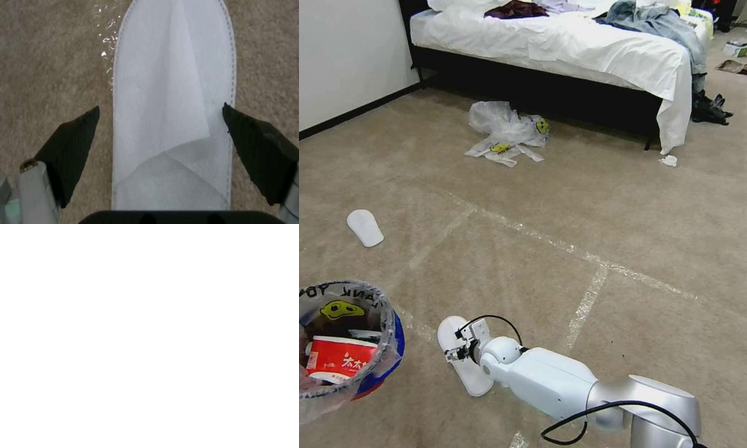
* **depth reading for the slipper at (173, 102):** 13.4 cm.
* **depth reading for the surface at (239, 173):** 12.2 cm.
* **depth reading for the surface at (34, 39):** 19.8 cm.
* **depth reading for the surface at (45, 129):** 16.8 cm.
